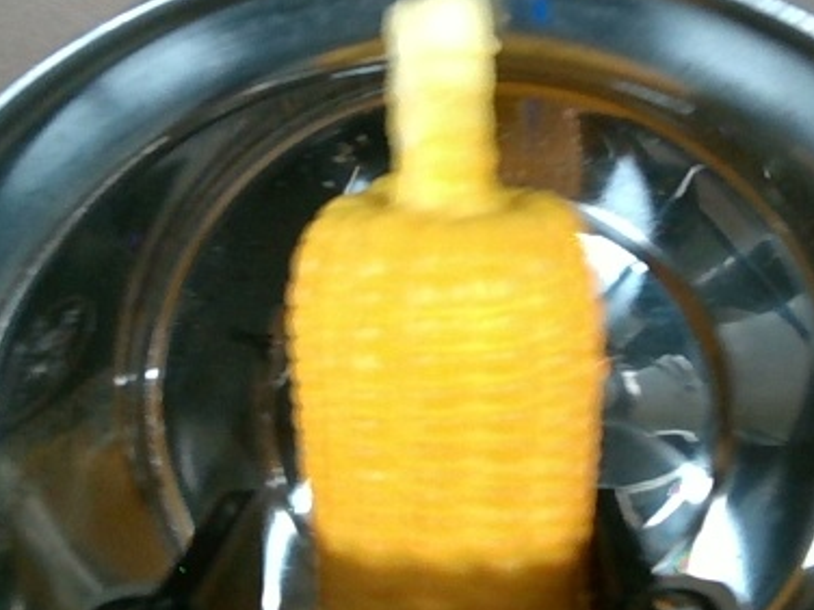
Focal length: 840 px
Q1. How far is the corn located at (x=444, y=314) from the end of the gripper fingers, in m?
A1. 0.056 m

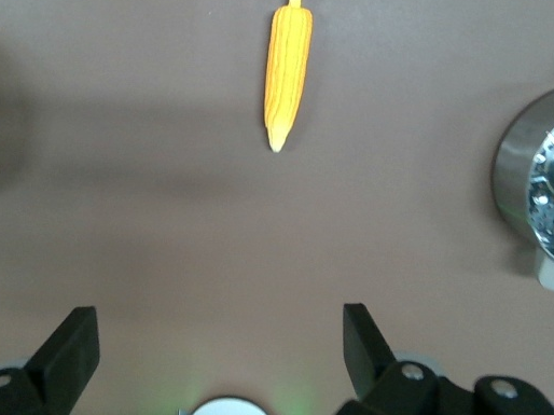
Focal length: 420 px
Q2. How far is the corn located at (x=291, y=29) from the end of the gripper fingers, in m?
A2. 0.398 m

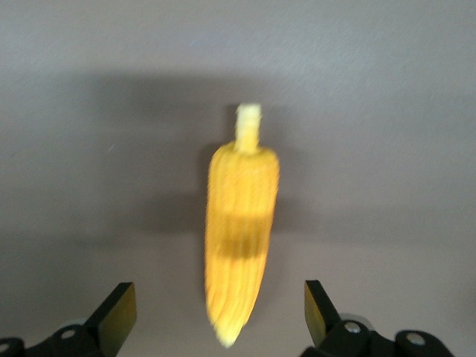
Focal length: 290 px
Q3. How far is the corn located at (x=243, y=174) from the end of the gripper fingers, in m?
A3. 0.067 m

